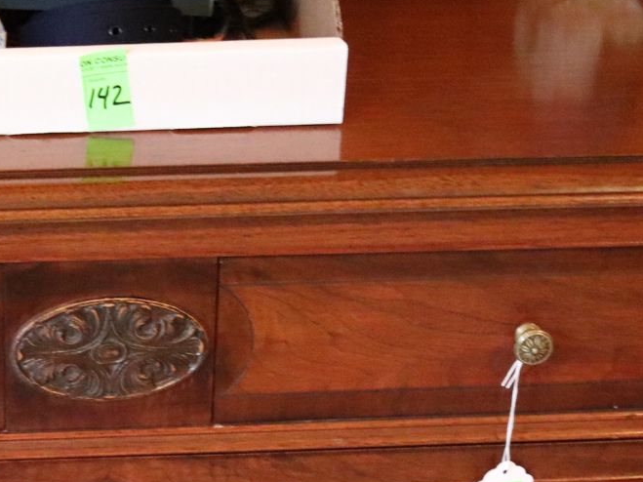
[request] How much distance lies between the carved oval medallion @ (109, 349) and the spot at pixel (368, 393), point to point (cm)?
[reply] 18.8
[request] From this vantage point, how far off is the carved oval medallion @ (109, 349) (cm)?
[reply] 185.2
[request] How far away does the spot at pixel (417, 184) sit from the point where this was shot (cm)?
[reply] 180.1
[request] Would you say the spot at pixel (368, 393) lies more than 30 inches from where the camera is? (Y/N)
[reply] Y
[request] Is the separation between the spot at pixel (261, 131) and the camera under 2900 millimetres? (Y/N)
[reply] Y
